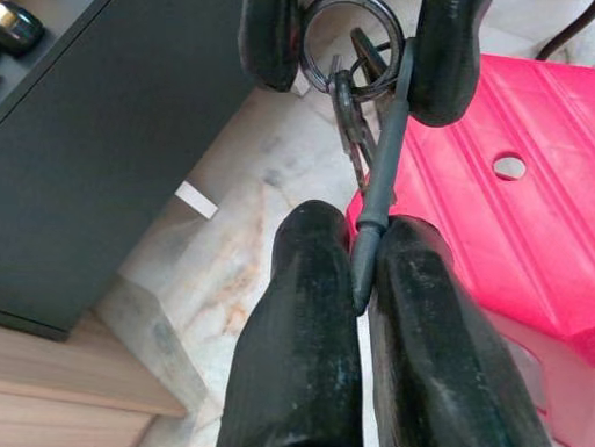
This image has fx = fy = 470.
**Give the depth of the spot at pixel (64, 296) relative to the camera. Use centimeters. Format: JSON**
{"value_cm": 86.1}

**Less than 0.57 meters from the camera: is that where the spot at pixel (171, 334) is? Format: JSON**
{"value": false}

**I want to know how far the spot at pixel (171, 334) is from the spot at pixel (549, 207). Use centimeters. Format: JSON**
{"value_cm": 89.5}

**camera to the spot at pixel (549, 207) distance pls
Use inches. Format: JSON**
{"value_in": 15.4}

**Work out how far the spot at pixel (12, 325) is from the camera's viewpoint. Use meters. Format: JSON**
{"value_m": 0.810}

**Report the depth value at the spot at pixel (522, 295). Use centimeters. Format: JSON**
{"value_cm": 37.1}

